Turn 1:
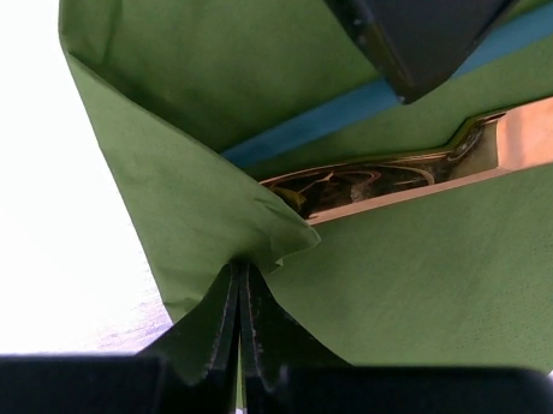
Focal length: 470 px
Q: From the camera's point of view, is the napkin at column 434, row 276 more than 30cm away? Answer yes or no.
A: no
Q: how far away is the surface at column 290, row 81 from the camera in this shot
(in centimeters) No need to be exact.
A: 14
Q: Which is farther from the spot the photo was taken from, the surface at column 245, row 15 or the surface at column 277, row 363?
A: surface at column 245, row 15
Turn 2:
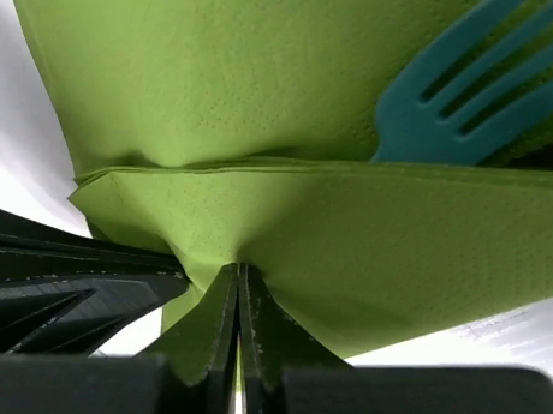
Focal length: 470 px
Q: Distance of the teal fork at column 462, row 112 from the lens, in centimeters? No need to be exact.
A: 9
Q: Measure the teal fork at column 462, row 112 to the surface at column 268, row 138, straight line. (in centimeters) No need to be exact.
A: 5
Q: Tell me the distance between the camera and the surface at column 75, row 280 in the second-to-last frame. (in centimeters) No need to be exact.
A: 15
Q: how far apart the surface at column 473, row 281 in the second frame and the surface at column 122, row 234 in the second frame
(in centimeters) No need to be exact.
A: 13
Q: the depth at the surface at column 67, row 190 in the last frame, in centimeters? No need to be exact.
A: 21
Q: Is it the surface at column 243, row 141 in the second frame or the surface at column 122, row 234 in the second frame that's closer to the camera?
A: surface at column 243, row 141 in the second frame
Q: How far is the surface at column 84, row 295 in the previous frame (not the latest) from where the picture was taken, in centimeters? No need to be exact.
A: 15
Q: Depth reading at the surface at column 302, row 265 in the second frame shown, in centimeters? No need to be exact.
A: 13
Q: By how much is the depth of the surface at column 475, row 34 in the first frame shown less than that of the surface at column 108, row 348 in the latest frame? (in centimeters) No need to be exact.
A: 21
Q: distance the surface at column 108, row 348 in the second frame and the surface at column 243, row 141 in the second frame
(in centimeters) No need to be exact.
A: 24
